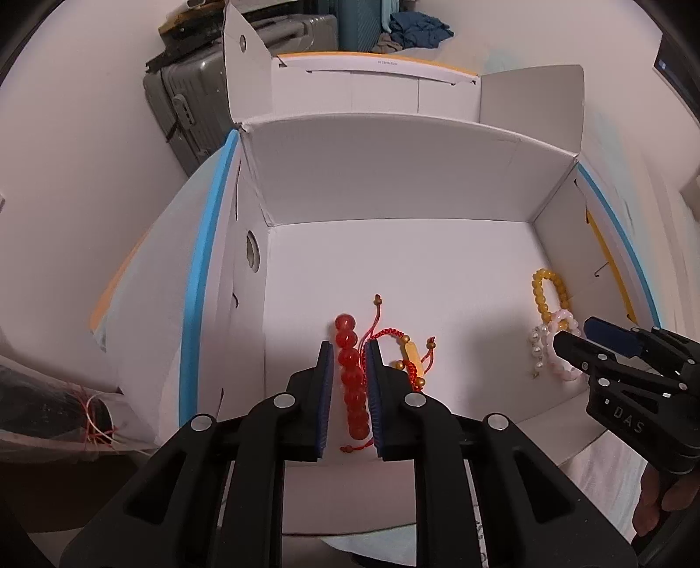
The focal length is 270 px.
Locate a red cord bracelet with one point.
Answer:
[407,354]

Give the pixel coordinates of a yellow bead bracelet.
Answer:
[549,291]

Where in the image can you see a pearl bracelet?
(537,345)

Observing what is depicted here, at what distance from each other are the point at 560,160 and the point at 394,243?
0.21 metres

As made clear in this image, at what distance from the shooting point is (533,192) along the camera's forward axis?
0.24 meters

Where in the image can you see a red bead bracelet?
(350,372)

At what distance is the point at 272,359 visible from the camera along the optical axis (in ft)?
0.69

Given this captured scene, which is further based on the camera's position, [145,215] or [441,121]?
[145,215]

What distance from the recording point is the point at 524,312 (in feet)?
0.77

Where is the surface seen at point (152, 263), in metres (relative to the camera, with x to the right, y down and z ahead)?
(-0.237, -0.028, 0.263)

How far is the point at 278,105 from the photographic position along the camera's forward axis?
33.0 centimetres

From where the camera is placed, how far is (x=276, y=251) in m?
0.25

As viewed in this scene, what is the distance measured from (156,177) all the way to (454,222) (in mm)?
711

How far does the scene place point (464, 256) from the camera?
26.0cm

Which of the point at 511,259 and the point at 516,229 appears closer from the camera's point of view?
the point at 511,259

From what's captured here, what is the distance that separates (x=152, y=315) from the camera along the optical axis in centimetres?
23.6

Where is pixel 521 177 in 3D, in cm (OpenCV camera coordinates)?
(18.2, -11.5, 22.2)

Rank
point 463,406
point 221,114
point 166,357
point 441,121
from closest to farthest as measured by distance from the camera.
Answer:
point 441,121, point 463,406, point 166,357, point 221,114

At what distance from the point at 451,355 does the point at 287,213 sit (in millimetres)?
201

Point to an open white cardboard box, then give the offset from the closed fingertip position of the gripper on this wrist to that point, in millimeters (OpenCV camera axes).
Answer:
(394, 184), offset (43, -129, 102)

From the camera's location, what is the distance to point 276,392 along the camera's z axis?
197 millimetres

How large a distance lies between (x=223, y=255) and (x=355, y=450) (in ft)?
0.54
